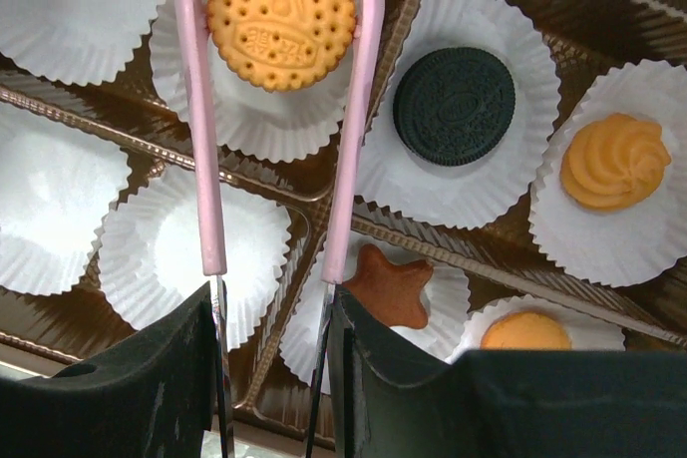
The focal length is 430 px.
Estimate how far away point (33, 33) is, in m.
0.17
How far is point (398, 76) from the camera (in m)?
0.17
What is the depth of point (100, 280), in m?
0.19
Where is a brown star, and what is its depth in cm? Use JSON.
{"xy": [385, 284], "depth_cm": 20.1}
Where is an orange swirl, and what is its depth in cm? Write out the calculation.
Position in the image: (617, 159)
Edge pixels: (563, 182), (662, 144)
Span in the image = √((662 − 563)² + (182 − 144)²) = 106 px
Real span ≈ 4.1 cm
Depth = focal length × real span ÷ span in the image = 430 × 4.1 ÷ 106 = 16.6 cm
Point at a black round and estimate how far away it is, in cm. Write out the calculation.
Position in the image: (456, 99)
Edge pixels: (402, 78), (506, 130)
Span in the image = √((506 − 402)² + (130 − 78)²) = 116 px
Real span ≈ 4.7 cm
Depth = focal length × real span ÷ span in the image = 430 × 4.7 ÷ 116 = 17.4 cm
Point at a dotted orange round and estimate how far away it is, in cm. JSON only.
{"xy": [282, 39], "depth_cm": 13.8}
